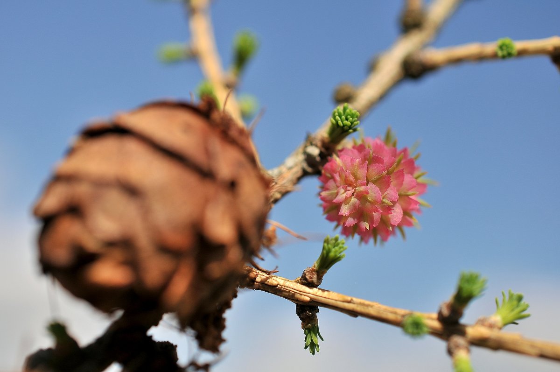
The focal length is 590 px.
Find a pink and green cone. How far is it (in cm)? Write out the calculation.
Position in the image: (372, 189)
Opposite edges: (320, 197), (425, 184)
Size in pixels = sqrt((425 - 320)**2 + (197 - 184)**2) = 106 px
Real size ~ 1.6 cm
Distance from the camera = focal length * real size / size in pixels = 590 * 1.6 / 106 = 8.9 cm
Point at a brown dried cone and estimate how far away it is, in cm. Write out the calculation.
Position in the image: (155, 210)
Opposite edges: (44, 269), (254, 157)
Size in pixels = sqrt((254 - 44)**2 + (269 - 157)**2) = 238 px
Real size ~ 2.5 cm
Distance from the camera = focal length * real size / size in pixels = 590 * 2.5 / 238 = 6.2 cm
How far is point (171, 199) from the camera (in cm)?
6.1
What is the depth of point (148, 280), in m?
0.061
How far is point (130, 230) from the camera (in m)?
0.060
